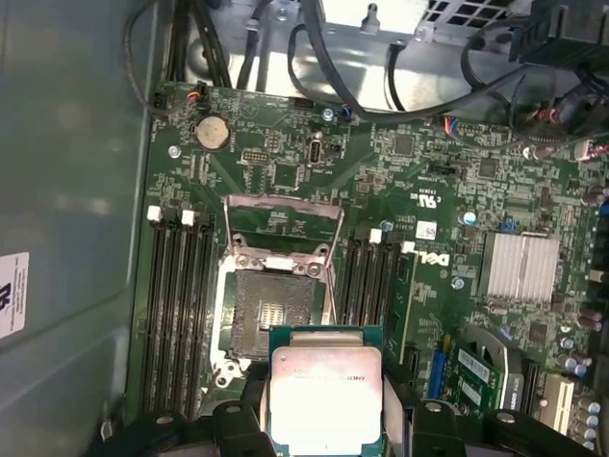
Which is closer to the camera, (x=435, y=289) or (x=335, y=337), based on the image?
(x=335, y=337)

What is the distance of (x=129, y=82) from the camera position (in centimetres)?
20.9

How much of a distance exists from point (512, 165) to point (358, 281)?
0.422 ft

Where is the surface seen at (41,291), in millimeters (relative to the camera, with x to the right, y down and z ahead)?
(-108, 26, 154)

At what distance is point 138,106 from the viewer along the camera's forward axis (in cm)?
22.4

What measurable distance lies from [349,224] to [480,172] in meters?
0.09

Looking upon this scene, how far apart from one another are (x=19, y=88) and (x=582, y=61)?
0.25 meters

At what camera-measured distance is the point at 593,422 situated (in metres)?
0.25

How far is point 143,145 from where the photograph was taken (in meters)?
0.24

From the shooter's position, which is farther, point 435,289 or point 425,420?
point 435,289

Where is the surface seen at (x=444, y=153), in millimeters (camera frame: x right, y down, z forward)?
(92, -49, 252)

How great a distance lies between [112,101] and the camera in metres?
0.19

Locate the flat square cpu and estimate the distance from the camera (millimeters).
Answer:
(326, 387), 141 millimeters

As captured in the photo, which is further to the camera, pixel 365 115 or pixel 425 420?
pixel 365 115

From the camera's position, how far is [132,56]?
208 mm

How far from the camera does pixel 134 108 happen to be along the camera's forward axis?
0.22 m

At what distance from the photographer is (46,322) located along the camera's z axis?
15.9cm

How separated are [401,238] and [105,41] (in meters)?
0.19

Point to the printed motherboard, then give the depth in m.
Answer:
[287, 170], 0.248 m
